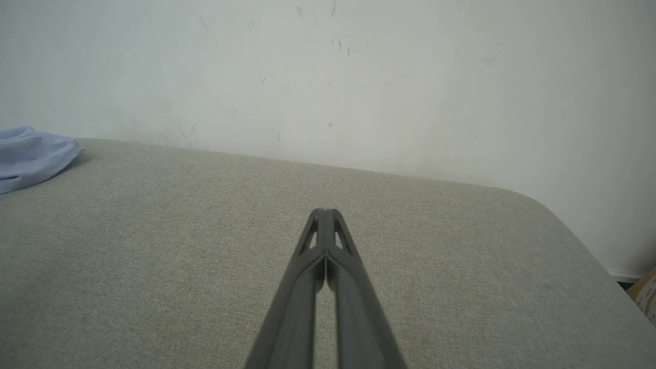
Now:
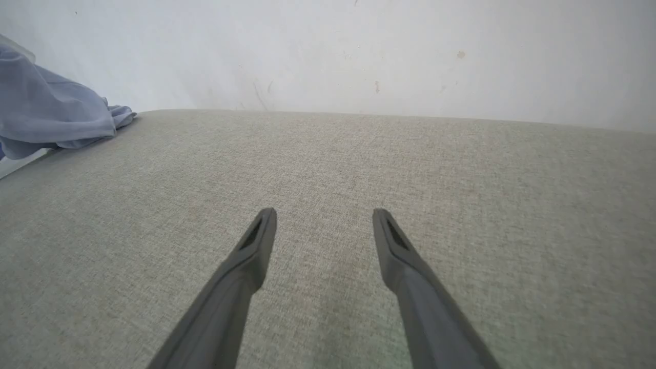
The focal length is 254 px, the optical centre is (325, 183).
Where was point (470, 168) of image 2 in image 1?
[314, 198]
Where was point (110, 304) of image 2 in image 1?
[114, 273]
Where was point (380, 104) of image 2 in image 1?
[281, 149]
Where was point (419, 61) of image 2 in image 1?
[306, 125]
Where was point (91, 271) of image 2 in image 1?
[91, 259]
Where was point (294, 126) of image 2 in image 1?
[217, 168]
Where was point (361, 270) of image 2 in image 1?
[253, 246]
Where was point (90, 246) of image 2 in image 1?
[83, 246]
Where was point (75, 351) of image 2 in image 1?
[97, 296]
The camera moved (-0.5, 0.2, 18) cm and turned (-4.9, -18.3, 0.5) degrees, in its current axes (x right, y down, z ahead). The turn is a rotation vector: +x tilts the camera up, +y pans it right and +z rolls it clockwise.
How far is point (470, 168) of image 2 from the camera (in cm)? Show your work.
Match in image 1: (314, 198)
Lens distortion: small
Without the rotation = (314, 198) rotated by (4.9, 18.3, -0.5) degrees = (397, 176)
Parallax in x = 397 - 470 = -73 px
Pixels from centre = 397 - 325 = 72 px
Depth = (focal length · move right - pixels from centre · move ahead) / parallax = (254 · (-0.5) - 72 · 18) / (-73) = (-127 - 1296) / (-73) = -1423 / (-73) = 19.5 cm
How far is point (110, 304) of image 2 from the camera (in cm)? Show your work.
Match in image 1: (114, 273)
Lens distortion: too large to triangulate
Estimated depth ≈ 13.8 cm
